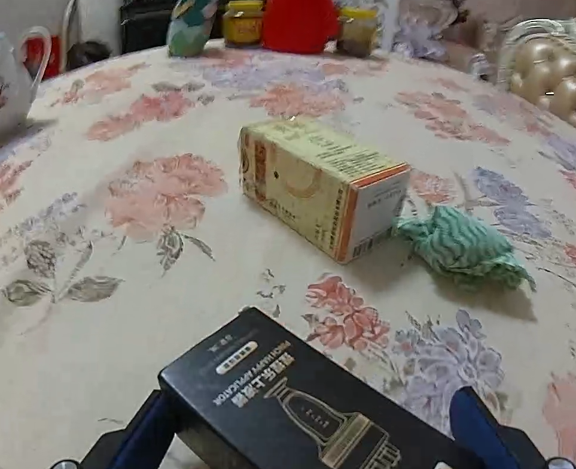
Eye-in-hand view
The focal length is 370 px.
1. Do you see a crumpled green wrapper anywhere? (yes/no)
yes
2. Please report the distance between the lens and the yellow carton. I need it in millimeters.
about 195 mm
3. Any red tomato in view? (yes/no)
no
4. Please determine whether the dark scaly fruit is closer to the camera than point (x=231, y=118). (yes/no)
no dark scaly fruit in view
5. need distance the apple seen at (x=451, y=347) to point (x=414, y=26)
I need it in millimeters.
no apple visible
